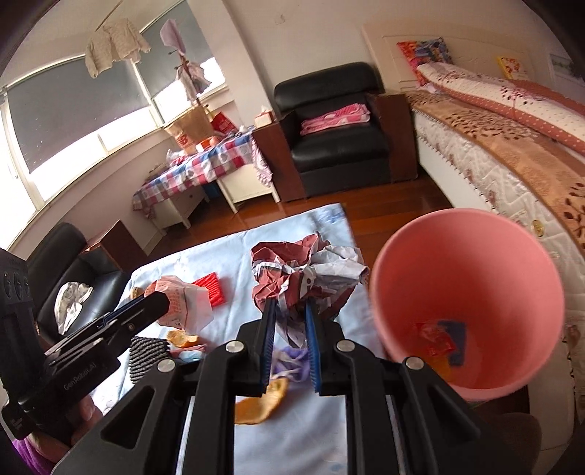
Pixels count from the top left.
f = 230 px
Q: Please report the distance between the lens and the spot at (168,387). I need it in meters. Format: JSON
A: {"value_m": 0.054}
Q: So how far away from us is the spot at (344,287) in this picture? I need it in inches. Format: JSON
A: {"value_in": 5.4}
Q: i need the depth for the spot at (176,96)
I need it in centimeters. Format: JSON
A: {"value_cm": 174.6}
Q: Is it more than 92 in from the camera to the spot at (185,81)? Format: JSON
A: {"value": false}
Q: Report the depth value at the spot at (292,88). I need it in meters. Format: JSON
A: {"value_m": 1.401}
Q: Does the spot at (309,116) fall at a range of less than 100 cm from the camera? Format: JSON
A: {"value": false}
